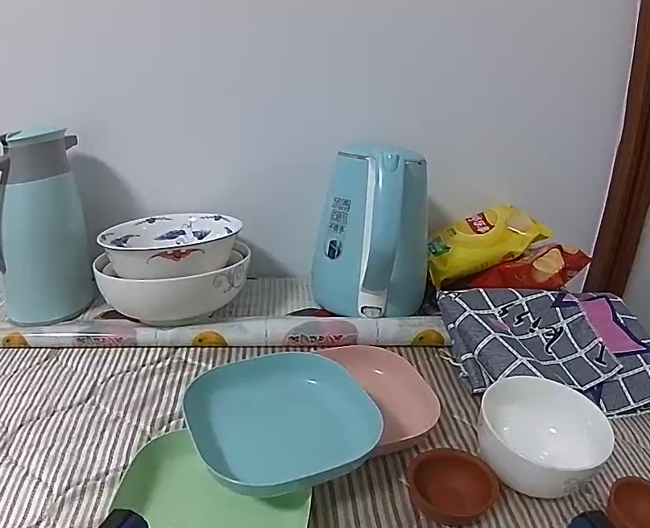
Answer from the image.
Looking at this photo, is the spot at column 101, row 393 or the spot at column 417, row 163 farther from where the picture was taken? spot at column 417, row 163
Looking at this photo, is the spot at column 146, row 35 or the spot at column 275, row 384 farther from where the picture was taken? spot at column 146, row 35
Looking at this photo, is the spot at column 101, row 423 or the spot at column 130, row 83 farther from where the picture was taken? spot at column 130, row 83
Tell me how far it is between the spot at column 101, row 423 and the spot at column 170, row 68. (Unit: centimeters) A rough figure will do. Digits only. 45
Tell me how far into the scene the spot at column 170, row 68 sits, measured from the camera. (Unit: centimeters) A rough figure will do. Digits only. 61
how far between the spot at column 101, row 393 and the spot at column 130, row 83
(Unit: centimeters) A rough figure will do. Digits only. 41
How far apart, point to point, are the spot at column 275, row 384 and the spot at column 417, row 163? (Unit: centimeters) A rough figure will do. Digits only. 31
